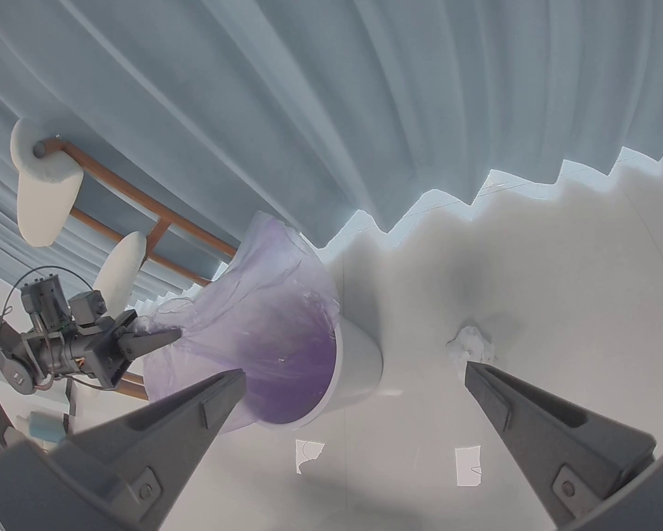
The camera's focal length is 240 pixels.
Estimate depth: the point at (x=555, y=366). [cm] 31.4 cm
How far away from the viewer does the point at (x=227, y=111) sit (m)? 0.378 m
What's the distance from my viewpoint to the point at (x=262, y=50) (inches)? 11.3 in
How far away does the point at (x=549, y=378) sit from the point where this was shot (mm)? 313 mm
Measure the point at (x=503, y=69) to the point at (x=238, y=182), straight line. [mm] 595 mm
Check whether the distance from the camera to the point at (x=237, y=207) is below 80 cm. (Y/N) Y
